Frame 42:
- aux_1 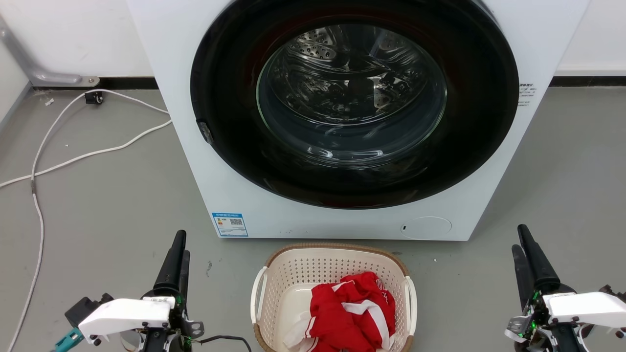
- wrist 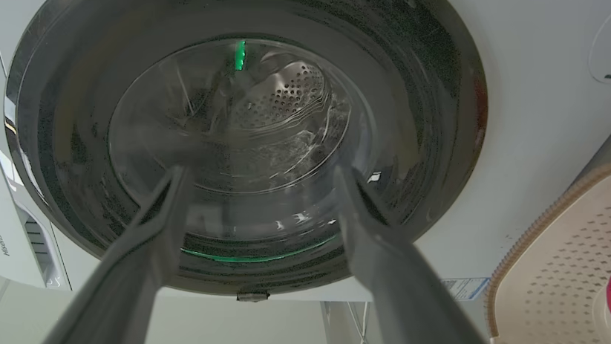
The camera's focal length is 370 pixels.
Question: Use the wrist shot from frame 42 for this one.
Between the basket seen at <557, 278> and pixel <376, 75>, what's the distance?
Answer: Approx. 38.0 cm

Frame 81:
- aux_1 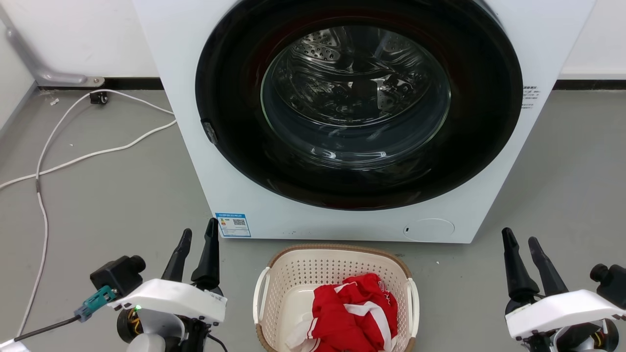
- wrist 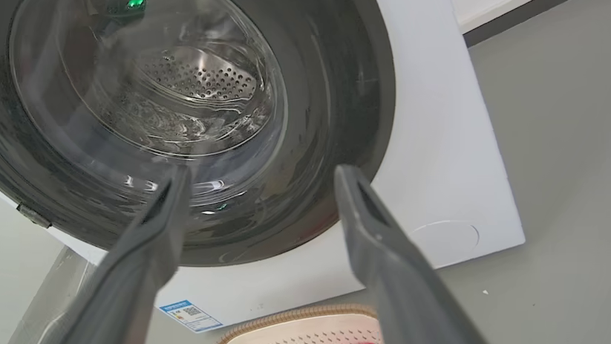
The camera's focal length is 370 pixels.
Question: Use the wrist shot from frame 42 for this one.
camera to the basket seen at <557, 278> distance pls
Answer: Approx. 51.4 cm

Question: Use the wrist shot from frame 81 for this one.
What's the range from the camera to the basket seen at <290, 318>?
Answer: Approx. 53.7 cm

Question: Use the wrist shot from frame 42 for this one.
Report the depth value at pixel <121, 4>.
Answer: Approx. 27.0 cm

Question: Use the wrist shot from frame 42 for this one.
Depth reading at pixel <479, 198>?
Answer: Approx. 53.7 cm

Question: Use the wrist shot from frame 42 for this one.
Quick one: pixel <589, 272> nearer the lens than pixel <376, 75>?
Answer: No

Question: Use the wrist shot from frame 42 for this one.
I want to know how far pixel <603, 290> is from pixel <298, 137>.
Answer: Approx. 44.9 cm

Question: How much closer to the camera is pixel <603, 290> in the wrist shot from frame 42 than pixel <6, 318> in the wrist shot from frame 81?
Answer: 60.0 cm

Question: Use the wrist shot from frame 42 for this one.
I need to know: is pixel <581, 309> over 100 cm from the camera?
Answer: No

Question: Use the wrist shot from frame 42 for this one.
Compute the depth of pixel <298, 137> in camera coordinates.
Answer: Approx. 47.1 cm

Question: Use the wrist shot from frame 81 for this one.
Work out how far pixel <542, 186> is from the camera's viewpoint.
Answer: Approx. 65.2 cm

